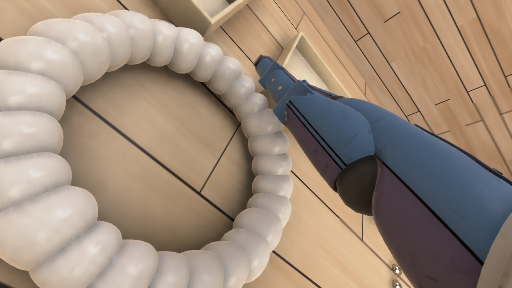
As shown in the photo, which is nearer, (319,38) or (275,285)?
(275,285)

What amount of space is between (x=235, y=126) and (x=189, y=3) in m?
0.114

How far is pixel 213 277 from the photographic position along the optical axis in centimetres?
13.2

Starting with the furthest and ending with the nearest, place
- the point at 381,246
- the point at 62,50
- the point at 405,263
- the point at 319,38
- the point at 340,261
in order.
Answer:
the point at 319,38 > the point at 381,246 > the point at 340,261 > the point at 62,50 > the point at 405,263

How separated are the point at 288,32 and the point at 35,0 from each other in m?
0.326

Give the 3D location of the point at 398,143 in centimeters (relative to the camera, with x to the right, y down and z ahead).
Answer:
(4.7, 0.0, 7.9)

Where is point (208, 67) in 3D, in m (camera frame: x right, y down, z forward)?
(-0.040, -0.064, 0.202)

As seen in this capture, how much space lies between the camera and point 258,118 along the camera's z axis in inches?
8.56

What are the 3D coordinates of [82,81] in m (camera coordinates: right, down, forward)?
(-0.099, -0.036, 0.139)

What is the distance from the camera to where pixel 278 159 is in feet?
0.691

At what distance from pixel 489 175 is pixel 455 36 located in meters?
0.950

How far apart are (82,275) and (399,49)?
991 mm

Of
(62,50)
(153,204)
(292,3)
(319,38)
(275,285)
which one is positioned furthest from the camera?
(319,38)

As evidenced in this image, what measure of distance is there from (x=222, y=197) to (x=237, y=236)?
1.59 inches

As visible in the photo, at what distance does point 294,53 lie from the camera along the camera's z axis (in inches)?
14.66

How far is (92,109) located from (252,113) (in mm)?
121

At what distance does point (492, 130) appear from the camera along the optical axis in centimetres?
90.9

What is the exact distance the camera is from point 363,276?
29.3cm

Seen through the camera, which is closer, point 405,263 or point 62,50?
point 405,263

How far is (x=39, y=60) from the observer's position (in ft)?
0.373

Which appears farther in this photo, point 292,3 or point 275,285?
point 292,3

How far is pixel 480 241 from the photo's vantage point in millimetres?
52

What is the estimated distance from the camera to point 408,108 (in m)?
0.954
